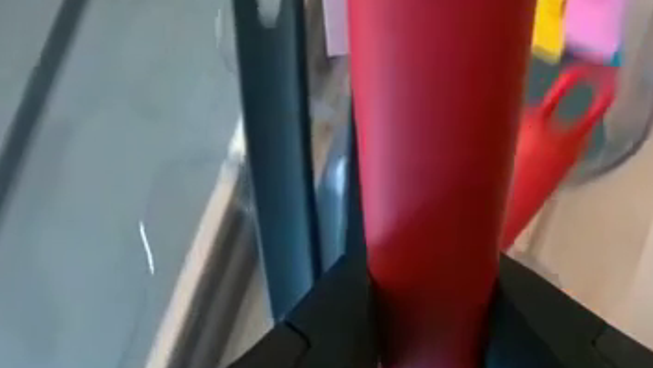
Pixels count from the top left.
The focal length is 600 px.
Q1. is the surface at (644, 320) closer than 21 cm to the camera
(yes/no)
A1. No

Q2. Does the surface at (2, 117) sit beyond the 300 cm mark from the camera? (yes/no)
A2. No

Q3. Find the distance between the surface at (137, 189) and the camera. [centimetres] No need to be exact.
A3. Approximately 146 cm

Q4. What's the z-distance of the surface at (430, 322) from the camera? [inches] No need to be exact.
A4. Approximately 3 in

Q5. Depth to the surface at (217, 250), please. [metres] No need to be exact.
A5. Approximately 0.34 m

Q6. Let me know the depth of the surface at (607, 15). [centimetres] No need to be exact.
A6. Approximately 26 cm

